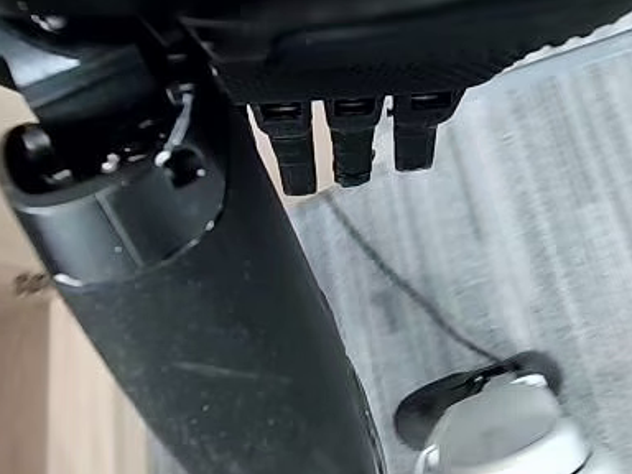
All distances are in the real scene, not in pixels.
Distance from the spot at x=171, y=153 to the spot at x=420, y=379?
About 59.3 cm.
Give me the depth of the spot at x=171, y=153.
About 6.9 cm.
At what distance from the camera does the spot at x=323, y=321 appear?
About 9.8 cm.
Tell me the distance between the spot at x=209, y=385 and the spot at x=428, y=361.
About 56.8 cm.
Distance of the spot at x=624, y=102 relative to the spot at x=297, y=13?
About 68.0 cm.
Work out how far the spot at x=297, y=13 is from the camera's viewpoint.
About 5.3 cm.
